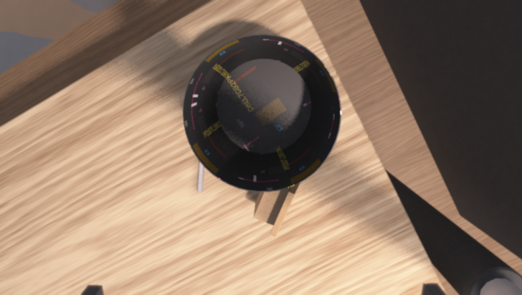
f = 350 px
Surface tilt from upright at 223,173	1°
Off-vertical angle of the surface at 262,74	90°
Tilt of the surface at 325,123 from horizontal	84°
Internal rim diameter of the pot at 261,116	170 mm
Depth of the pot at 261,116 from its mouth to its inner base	128 mm
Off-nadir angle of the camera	11°
